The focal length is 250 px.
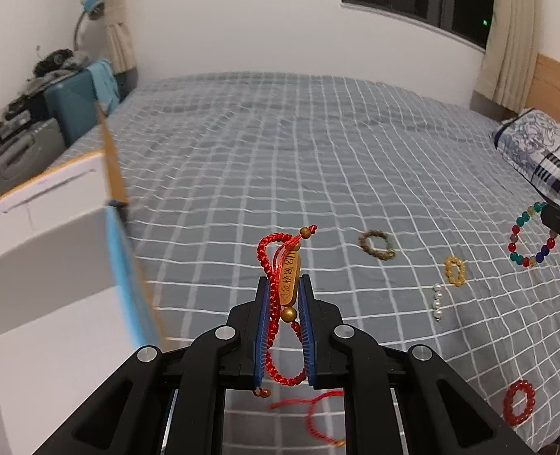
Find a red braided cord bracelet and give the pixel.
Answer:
(280,284)

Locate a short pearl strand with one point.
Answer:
(437, 304)

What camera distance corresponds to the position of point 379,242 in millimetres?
363

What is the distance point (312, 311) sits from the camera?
0.093 meters

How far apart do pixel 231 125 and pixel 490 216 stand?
733 millimetres

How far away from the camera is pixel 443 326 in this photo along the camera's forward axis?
0.258 metres

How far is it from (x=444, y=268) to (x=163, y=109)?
957 mm

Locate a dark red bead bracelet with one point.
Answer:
[519,407]

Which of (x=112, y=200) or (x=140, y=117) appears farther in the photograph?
(x=140, y=117)

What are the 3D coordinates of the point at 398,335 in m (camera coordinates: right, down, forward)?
(0.138, 0.127, 0.254)

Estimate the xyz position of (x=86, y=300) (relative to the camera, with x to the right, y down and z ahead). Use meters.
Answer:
(-0.259, 0.098, 0.256)

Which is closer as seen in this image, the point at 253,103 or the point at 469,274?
the point at 469,274

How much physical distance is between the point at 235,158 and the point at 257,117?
270mm

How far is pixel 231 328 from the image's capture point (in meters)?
0.079

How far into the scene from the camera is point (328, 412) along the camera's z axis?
0.197 metres

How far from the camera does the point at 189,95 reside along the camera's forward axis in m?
0.833

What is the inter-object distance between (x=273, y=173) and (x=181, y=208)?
7.84 inches

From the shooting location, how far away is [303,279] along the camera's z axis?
116 millimetres

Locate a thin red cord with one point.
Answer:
(318, 412)

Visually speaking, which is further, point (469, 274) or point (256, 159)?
point (256, 159)

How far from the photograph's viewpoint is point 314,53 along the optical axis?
0.903 m

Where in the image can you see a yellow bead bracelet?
(455, 270)

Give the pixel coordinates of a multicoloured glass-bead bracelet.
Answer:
(530,238)
